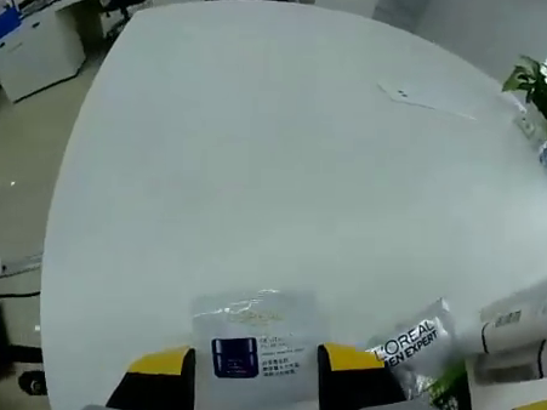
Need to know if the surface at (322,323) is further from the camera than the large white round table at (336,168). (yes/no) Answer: no
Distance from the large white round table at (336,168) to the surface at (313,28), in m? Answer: Around 0.441 m, point to point.
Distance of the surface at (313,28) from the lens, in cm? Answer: Roughly 47.9 cm.
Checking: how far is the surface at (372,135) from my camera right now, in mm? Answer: The surface at (372,135) sits about 279 mm away.
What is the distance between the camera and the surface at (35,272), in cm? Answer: I'd estimate 72.1 cm.
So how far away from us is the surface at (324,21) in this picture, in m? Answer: That's 0.541 m.
